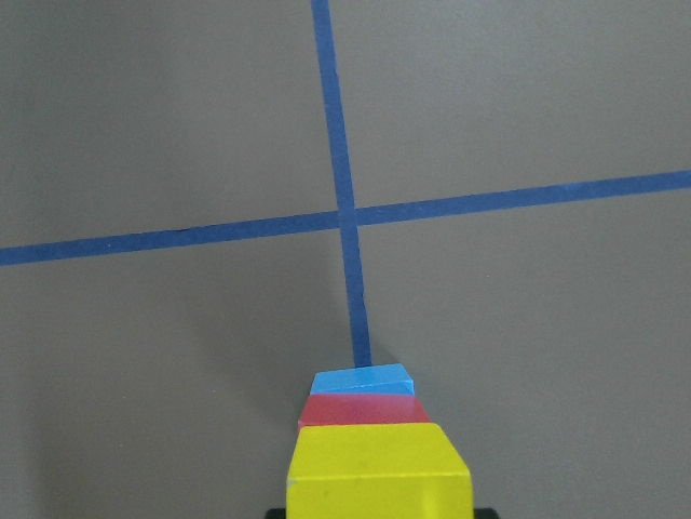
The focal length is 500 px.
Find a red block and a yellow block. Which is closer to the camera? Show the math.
Red block: at (325, 408), depth ≈ 21.4 cm
Yellow block: at (392, 470), depth ≈ 14.0 cm
Comparison: 14.0 < 21.4
Answer: yellow block
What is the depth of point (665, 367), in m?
0.277
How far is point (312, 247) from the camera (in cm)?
28.3
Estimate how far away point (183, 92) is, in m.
0.287
